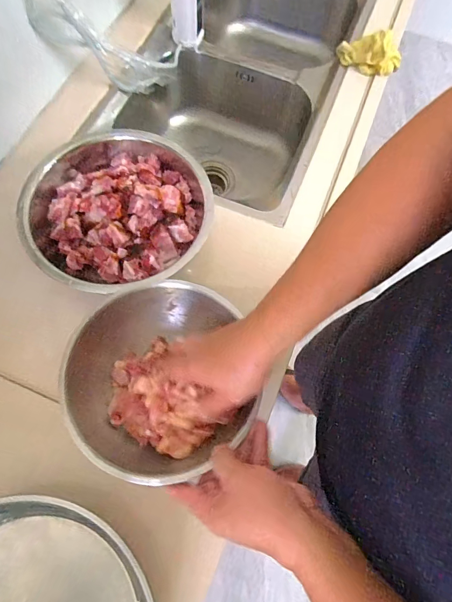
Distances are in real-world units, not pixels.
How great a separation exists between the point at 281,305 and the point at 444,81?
2317mm

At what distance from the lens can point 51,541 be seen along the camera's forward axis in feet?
1.381

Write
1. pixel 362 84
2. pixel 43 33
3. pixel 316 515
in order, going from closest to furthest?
pixel 316 515, pixel 43 33, pixel 362 84

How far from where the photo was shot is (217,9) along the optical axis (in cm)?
91.3

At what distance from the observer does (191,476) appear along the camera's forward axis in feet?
1.233

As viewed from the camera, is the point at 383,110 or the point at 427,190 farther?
the point at 383,110

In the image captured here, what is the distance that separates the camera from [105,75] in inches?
25.18

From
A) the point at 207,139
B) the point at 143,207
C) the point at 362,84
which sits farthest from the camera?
the point at 207,139

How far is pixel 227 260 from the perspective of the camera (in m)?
0.553

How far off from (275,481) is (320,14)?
1063 millimetres

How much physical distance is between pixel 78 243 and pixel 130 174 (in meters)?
0.130

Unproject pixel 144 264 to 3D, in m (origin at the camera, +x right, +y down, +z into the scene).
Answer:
(-0.113, -0.051, 0.499)

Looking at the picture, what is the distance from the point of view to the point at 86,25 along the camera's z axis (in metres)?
0.551

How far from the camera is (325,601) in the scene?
0.263 metres

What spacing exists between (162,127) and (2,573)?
85.0 cm

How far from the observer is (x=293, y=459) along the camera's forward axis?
117.5 cm

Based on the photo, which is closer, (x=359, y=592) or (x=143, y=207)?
(x=359, y=592)

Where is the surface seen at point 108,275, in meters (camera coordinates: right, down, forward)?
(-0.165, -0.035, 0.502)

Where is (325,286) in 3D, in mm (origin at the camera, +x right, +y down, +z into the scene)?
(88, -13, 322)

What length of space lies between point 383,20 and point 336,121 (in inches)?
16.72

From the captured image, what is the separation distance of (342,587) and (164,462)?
0.222 m

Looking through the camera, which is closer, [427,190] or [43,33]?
[427,190]

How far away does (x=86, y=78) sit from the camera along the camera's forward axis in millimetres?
652
